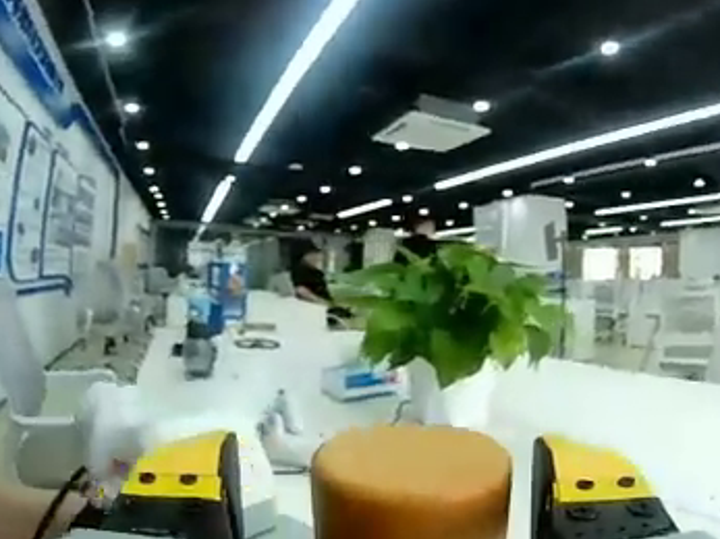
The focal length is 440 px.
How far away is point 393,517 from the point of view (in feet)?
0.258

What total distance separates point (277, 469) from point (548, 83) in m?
3.670

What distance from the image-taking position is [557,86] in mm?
3228

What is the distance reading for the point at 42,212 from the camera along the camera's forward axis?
8.914 feet

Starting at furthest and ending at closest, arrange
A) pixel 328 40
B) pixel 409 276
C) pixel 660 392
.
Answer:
pixel 328 40 → pixel 660 392 → pixel 409 276

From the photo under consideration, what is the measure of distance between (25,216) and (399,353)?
2962mm

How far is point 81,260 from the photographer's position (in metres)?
3.834

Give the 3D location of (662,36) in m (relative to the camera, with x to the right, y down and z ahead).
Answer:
(2.142, -1.619, 2.244)

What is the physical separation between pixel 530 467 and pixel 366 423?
0.276 metres

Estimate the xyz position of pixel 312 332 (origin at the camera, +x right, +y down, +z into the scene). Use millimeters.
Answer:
(-175, 233, 1597)

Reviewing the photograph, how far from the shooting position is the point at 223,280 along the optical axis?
1.565m

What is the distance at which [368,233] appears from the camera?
5.313 meters

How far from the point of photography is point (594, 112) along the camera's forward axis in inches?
137.96

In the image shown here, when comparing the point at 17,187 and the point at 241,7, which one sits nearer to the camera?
the point at 17,187

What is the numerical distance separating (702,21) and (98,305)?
552.9 centimetres

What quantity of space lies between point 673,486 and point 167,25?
3.690 m

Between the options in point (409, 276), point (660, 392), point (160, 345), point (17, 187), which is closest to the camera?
point (409, 276)

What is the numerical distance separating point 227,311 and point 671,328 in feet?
8.332

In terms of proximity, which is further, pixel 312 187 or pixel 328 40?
pixel 312 187

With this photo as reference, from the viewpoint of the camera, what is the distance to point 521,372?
111.8 cm

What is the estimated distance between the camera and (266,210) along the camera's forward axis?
536.8cm

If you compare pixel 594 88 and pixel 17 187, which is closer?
pixel 17 187

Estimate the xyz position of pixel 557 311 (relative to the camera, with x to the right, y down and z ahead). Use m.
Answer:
(0.306, 0.071, 0.638)
